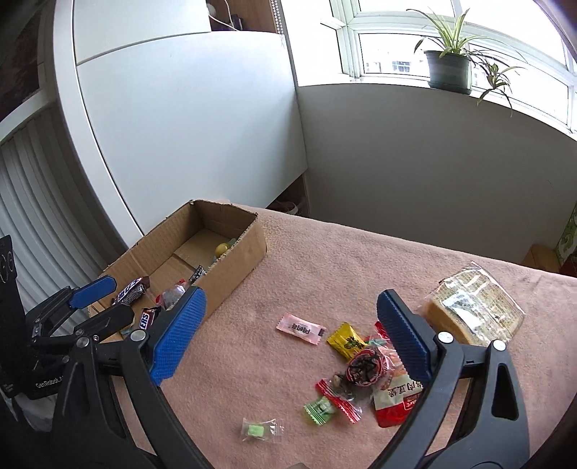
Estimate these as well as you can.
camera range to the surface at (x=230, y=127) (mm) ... 476
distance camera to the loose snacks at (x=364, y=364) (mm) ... 152
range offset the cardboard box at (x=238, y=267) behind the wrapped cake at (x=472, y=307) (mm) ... 113
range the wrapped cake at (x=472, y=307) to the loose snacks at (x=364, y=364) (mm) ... 124
